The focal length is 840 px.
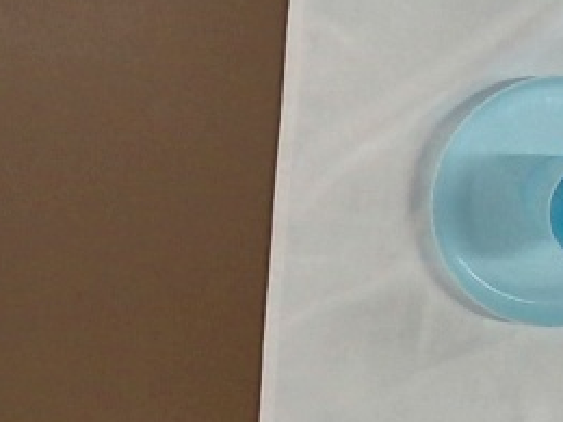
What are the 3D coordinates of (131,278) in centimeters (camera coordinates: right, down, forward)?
(-11.4, 5.1, 63.3)

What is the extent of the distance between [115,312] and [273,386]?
0.439 ft

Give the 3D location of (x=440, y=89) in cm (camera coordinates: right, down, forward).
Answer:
(11.5, -8.8, 61.4)

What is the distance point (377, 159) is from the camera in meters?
0.62

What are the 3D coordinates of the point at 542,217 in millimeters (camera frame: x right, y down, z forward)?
(175, 4, 572)

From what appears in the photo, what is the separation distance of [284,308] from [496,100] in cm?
21.8

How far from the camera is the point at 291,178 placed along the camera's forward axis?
0.62 metres

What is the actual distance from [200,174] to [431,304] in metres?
0.20

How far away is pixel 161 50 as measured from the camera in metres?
0.61

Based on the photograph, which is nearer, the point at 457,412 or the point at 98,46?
the point at 98,46

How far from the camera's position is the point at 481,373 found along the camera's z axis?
64.8 centimetres

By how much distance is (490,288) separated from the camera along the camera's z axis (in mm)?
632

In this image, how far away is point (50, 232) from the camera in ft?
2.05

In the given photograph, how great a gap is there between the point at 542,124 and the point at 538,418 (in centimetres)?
22.7

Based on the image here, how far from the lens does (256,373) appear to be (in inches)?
25.43

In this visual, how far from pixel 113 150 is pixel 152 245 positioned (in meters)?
0.08

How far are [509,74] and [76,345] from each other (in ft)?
1.25

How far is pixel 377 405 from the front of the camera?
2.135 ft

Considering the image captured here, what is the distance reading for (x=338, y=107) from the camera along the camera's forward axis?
0.61 m

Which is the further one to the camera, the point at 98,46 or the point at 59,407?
the point at 59,407
